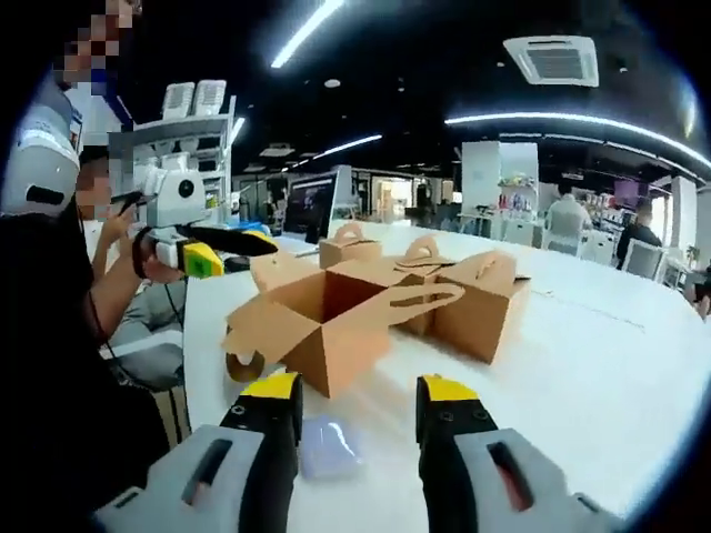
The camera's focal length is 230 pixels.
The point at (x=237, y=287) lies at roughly 45.9 centimetres from the camera.
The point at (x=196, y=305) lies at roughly 36.1 centimetres from the camera.
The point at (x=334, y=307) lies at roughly 29.3 centimetres from the camera.
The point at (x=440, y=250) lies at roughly 74.8 centimetres from the camera.
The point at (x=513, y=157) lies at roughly 301.3 centimetres from the camera.
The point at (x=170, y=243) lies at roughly 16.7 centimetres from the camera.
